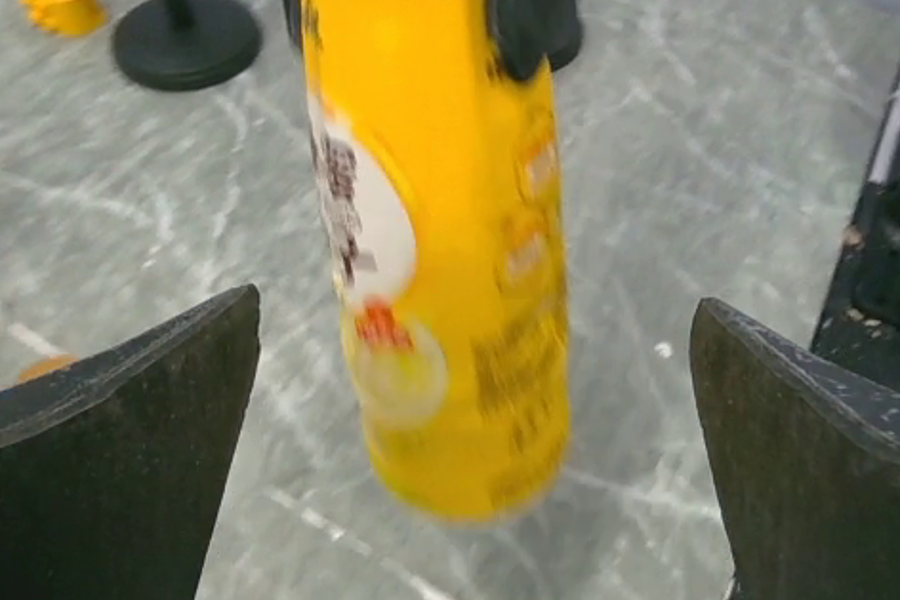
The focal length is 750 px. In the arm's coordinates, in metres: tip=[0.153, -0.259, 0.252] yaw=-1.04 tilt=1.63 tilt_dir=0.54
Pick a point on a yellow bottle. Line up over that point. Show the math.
Yellow bottle: at (433, 149)
Where the gripper would land: (466, 472)
Gap right in the picture: about -0.010 m
Gap up in the picture: about 0.028 m
Picture right, in the arm's axes = (cos(yaw), sin(yaw)) = (cos(-1.04), sin(-1.04)) = (0.506, -0.862)
Picture up, in the arm's axes = (-sin(yaw), cos(yaw)) = (0.862, 0.506)
Move = gap right * picture right + gap up * picture up = -0.010 * (0.506, -0.862) + 0.028 * (0.862, 0.506) = (0.019, 0.023) m
Goal = tip + move = (0.153, -0.259) + (0.019, 0.023) = (0.172, -0.236) m
Distance to move = sqrt(0.019^2 + 0.023^2) = 0.030 m
Lined up before moving (within 0.02 m)? 0.030 >= 0.02, so no
